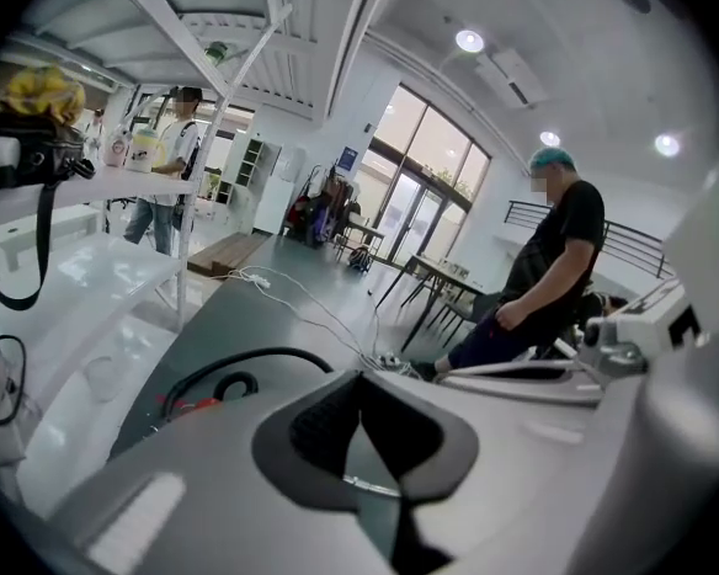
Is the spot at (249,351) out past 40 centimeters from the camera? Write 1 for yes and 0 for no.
1
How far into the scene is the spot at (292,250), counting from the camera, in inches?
Somewhere near 110.5 inches.
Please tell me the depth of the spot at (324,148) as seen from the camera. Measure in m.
Close to 3.216 meters.
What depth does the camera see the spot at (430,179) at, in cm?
Close to 437.6 centimeters.
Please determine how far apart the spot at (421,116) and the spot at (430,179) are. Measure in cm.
Straight line: 171.6 centimeters.
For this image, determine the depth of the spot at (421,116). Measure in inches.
141.3 inches or so.
